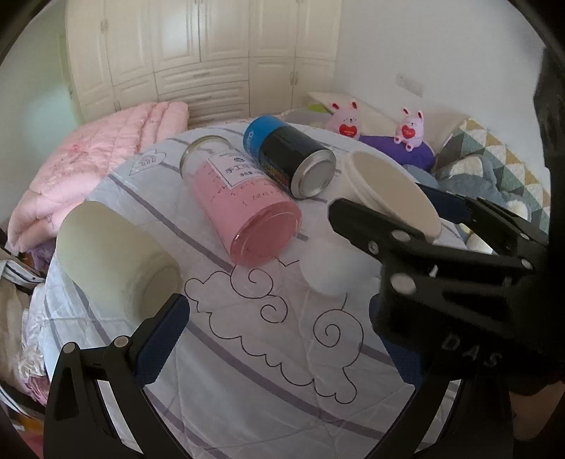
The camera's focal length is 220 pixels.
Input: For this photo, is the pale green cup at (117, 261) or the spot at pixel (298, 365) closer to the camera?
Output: pale green cup at (117, 261)
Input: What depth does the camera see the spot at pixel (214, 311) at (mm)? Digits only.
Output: 161
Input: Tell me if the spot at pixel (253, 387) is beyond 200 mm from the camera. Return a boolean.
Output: false
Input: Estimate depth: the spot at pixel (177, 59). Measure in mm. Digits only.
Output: 1206
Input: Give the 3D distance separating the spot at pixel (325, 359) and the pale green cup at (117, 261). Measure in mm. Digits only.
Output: 162
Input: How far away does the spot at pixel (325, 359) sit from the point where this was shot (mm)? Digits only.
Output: 139
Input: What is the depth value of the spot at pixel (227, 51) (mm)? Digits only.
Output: 1292
